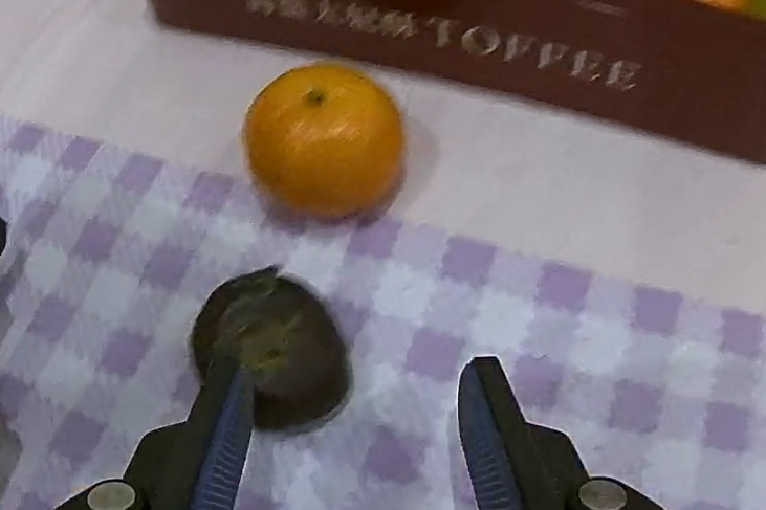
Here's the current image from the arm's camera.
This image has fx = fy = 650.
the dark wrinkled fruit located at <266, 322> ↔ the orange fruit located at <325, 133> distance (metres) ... 0.047
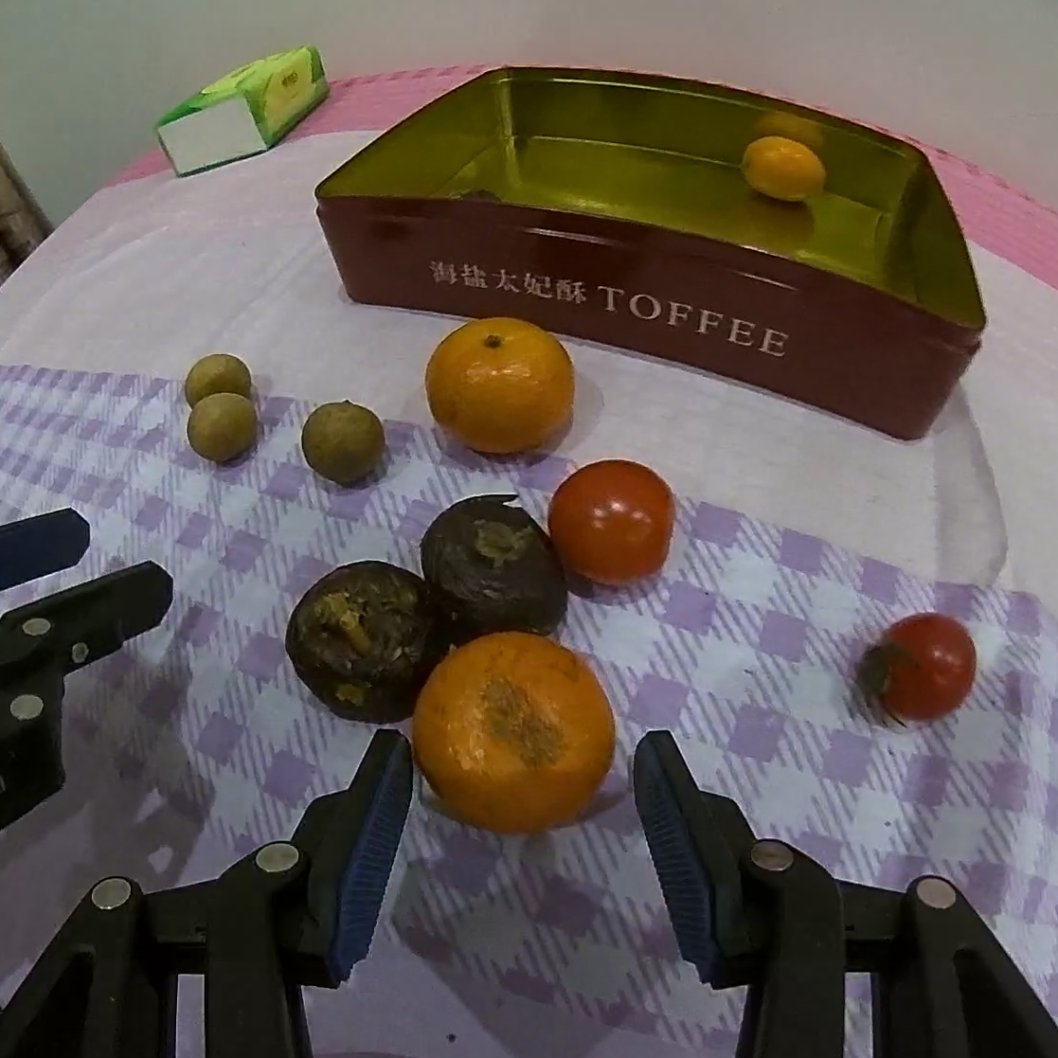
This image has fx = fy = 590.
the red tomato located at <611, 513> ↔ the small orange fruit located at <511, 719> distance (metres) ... 0.053
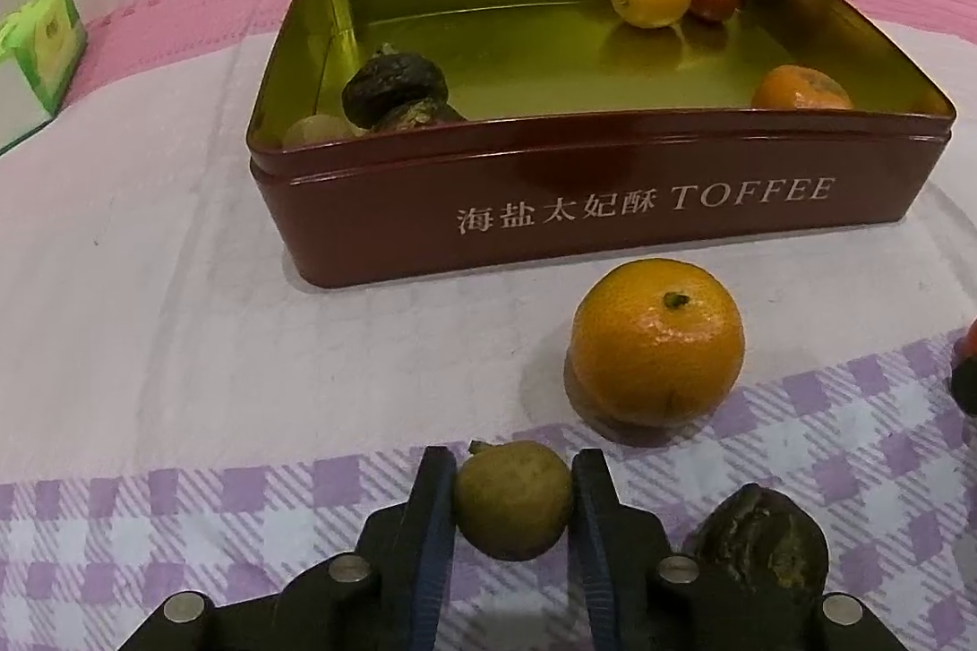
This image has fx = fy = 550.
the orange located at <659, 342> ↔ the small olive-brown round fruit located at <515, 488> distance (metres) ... 0.043
